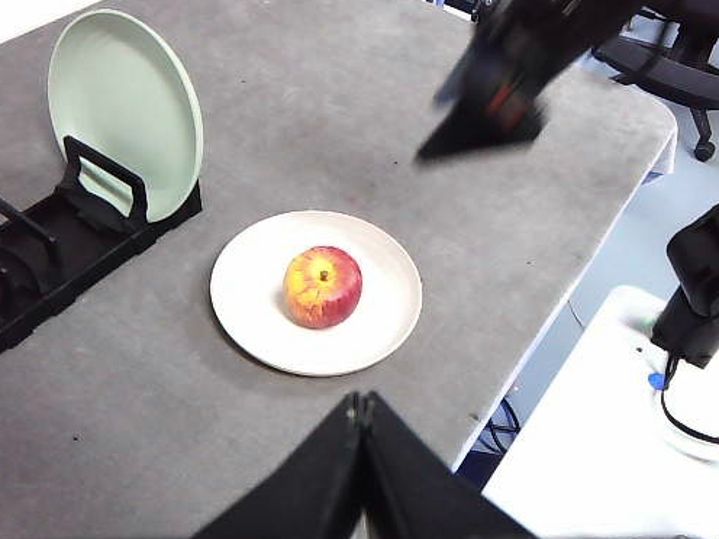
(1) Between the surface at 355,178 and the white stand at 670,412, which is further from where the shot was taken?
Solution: surface at 355,178
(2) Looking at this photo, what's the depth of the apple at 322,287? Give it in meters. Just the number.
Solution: 0.583
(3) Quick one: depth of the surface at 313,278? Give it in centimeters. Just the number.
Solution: 58.4
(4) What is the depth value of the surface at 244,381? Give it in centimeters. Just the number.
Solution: 57.4
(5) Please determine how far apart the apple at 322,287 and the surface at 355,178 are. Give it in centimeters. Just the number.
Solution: 22.1
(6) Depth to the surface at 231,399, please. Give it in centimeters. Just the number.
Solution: 56.2
